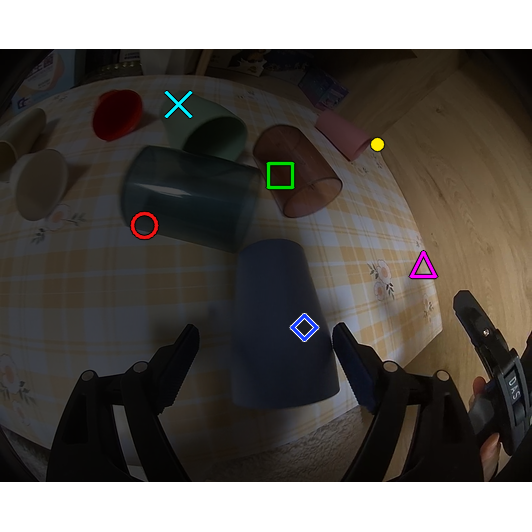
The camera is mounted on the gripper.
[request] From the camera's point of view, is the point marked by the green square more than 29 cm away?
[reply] no
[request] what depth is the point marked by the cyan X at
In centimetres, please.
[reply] 14.6 cm
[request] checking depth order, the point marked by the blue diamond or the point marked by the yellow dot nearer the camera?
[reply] the point marked by the blue diamond
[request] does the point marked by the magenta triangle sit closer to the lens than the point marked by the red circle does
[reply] no
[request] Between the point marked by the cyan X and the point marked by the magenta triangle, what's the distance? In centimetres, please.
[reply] 52.6 cm
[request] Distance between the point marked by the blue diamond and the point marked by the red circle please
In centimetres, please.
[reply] 12.6 cm
